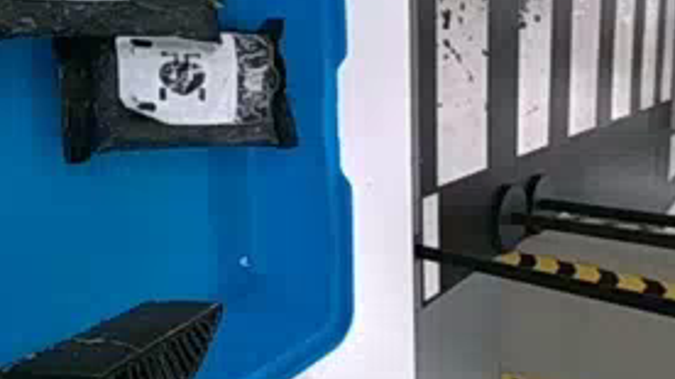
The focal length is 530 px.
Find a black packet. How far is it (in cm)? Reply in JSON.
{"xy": [184, 84], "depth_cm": 30.0}
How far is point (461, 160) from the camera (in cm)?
218.7
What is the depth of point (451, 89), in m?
2.060
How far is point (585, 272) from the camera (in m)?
2.363
